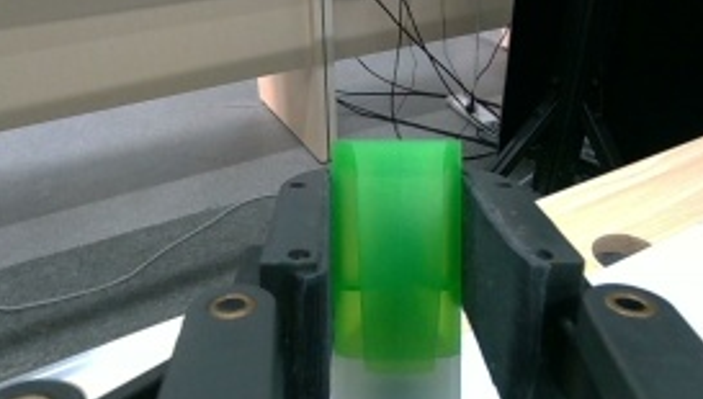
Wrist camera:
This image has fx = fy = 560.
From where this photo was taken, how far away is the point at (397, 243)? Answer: 9.4 centimetres.
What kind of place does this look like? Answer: It looks like an indoor workspace or office with a grey carpeted floor.
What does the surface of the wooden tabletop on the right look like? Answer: Light wood grain
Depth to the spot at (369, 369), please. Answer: 9.4 centimetres.
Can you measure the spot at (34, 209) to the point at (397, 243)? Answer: 178.3 centimetres.
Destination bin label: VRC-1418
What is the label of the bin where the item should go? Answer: VRC-1418
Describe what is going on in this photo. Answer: A dark gripper is holding a see-through green object with a clear or whitish lower part between its two jaws. Behind it are a grey carpeted floor, a tangle of black cables and a large black item on a stand. A light wooden surface with a round hole is on the right.
